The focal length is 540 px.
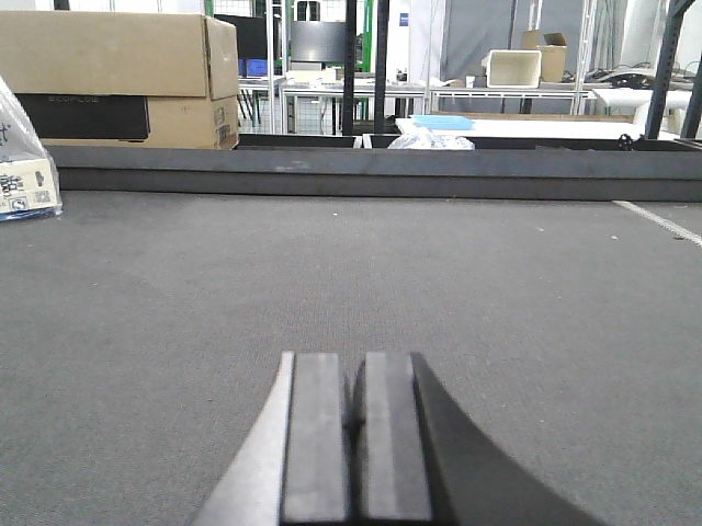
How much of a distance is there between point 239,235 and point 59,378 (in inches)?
13.65

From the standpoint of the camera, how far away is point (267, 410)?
95 mm

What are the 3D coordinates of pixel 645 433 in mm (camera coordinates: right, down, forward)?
(195, 125, 360)

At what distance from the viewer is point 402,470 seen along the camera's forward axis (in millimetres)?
83

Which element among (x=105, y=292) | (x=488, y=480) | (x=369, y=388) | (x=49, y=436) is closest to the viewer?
(x=488, y=480)

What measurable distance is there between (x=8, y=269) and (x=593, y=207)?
2.676 ft

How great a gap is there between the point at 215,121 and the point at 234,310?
1.701 ft

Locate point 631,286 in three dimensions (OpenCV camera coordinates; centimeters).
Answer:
(30.1, 4.5, 58.5)

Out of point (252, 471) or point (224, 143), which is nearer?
point (252, 471)

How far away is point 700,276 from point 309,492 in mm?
668

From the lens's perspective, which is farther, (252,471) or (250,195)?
(250,195)

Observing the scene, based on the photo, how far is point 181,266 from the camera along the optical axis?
61.7cm

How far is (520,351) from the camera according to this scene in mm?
456

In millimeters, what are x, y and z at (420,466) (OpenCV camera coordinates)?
(11, 34, 84)

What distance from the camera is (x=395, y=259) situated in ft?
2.143

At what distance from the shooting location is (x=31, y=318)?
1.628 feet

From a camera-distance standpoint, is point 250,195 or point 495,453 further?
point 250,195

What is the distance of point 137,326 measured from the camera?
485mm

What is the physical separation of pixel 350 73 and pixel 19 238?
1264 mm

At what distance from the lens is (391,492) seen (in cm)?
7.9

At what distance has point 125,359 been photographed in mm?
433

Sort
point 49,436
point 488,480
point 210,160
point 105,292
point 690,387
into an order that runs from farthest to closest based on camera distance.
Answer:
point 210,160 → point 105,292 → point 690,387 → point 49,436 → point 488,480

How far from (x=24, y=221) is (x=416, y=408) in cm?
81.3
